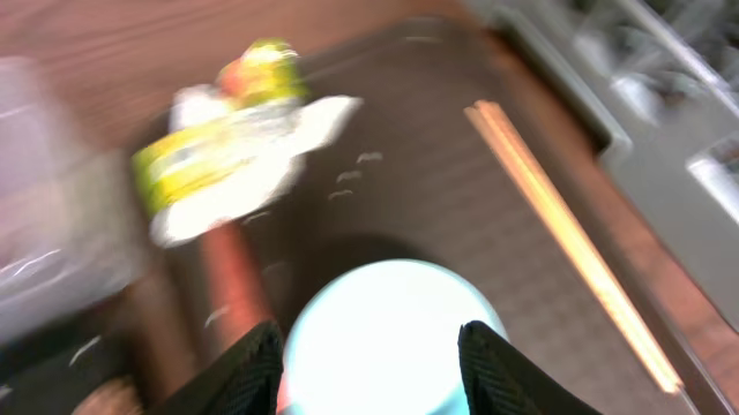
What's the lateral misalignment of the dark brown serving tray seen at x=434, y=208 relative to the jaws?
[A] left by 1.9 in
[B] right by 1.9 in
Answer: [B] right by 1.9 in
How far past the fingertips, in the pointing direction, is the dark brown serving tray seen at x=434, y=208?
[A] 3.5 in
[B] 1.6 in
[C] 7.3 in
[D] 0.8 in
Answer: [C] 7.3 in
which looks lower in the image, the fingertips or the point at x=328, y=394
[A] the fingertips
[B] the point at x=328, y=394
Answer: [B] the point at x=328, y=394
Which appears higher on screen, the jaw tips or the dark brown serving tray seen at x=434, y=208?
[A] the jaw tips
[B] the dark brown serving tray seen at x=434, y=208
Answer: [B] the dark brown serving tray seen at x=434, y=208
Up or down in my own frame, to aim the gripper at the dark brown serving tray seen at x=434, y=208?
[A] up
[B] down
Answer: [B] down
